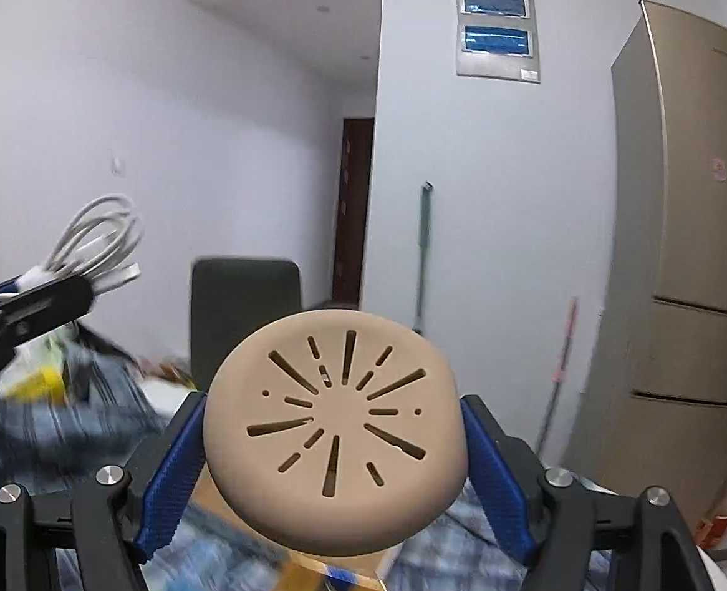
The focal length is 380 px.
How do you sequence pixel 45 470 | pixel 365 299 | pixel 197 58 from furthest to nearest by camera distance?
pixel 197 58, pixel 365 299, pixel 45 470

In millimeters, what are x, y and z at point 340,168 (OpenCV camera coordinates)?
(-258, -1489, 4315)

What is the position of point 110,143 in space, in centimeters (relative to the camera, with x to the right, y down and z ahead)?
(-126.8, -78.6, 152.6)

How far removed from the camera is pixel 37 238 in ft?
4.056

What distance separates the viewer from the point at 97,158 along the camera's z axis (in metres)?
1.476

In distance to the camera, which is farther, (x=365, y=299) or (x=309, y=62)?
(x=309, y=62)

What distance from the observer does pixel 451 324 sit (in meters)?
1.462

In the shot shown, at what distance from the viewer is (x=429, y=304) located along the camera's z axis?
4.850 ft

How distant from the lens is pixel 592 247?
123.4cm

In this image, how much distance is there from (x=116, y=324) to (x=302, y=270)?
7.341ft

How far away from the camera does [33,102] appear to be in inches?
40.65

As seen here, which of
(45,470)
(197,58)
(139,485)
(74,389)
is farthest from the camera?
(197,58)

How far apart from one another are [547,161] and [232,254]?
2254mm

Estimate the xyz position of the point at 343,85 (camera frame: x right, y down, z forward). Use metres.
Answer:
(-0.177, -2.333, 3.802)

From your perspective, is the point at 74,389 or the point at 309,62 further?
the point at 309,62

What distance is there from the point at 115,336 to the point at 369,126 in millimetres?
3482

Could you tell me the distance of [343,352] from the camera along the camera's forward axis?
11.5 cm

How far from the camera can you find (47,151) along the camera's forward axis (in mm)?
1187

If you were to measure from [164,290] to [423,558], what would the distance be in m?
2.233

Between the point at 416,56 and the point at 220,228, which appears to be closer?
the point at 416,56

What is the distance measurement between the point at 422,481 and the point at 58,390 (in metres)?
0.485

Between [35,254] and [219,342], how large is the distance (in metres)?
1.047

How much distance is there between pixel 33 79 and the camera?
3.232ft
